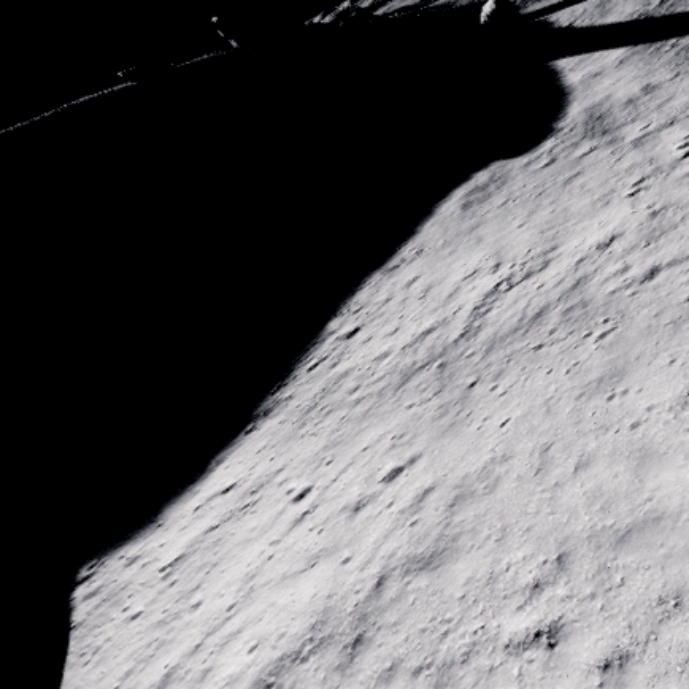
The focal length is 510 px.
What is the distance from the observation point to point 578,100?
32.7m

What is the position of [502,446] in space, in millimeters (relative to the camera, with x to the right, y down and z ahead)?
(4006, 2543, 12712)

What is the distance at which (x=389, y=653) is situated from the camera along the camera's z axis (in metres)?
10.3

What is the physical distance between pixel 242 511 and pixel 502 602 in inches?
401

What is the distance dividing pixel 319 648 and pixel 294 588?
81.9 inches

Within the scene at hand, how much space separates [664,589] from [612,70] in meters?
37.5

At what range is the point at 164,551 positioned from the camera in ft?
59.3

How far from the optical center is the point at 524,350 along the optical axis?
1523cm

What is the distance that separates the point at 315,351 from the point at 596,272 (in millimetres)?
12481

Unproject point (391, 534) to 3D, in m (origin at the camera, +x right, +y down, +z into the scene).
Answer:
(1.20, 4.64, 12.73)

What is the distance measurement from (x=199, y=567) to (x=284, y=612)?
4.68 m

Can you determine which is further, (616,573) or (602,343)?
(602,343)

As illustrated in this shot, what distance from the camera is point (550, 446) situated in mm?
11778

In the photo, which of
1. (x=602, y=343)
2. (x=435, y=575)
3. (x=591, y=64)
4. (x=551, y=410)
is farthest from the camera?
(x=591, y=64)

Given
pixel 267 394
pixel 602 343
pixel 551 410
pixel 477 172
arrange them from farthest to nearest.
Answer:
pixel 477 172 > pixel 267 394 > pixel 602 343 > pixel 551 410

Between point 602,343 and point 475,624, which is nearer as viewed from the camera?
point 475,624

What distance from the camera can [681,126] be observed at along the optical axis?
22.2 meters

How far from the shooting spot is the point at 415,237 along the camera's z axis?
2772cm

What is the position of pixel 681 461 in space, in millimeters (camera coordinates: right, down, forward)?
(6570, 2246, 9637)

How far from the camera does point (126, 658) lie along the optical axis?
1486 cm

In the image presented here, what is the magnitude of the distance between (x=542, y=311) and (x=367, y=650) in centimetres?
1096

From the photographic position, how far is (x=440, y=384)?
1644 centimetres

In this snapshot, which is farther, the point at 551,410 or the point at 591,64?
the point at 591,64
